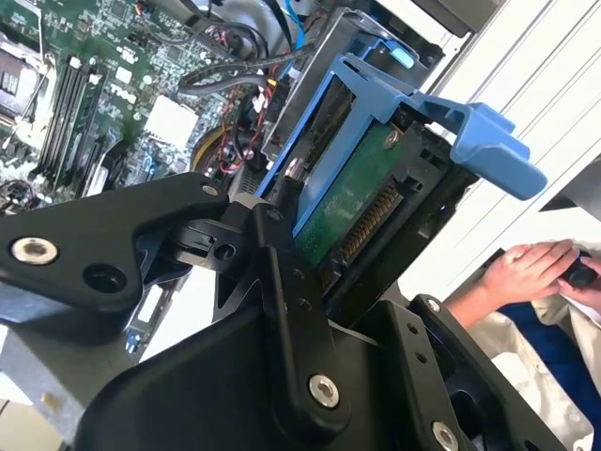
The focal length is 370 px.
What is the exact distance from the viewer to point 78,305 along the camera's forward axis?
0.061 m

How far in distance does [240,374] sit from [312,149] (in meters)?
0.115

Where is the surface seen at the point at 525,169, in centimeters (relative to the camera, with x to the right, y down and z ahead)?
(5.1, -1.2, 8.3)

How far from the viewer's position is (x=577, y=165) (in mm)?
437

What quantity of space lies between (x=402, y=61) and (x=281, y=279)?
0.675ft

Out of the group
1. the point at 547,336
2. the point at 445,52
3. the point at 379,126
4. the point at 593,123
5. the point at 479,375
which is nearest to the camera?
the point at 479,375

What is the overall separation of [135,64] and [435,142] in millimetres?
366

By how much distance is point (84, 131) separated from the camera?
15.56 inches

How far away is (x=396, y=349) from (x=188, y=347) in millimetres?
50

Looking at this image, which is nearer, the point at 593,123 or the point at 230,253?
the point at 230,253

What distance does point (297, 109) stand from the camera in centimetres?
26.3

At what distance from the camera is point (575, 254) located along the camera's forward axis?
599 mm

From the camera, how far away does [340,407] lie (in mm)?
65

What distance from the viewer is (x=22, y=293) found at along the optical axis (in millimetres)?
59

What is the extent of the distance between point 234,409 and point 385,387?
3.8 cm

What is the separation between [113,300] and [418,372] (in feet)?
0.215

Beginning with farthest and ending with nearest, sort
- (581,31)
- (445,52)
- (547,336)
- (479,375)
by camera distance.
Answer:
(547,336) → (581,31) → (445,52) → (479,375)

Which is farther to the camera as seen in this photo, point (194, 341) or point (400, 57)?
point (400, 57)

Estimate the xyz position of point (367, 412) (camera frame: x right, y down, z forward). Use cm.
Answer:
(1.4, 3.9, 7.6)

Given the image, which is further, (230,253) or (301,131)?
(301,131)

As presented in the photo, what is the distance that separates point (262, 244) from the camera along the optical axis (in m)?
0.098

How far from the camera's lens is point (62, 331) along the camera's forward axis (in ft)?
0.209

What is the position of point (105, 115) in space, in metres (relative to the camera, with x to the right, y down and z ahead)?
(-0.207, -0.116, 0.395)
